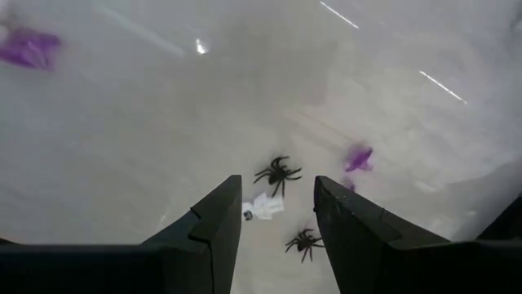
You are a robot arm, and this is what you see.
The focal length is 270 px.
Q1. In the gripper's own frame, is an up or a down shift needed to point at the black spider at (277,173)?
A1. down

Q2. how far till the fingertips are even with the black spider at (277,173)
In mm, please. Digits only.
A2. 82

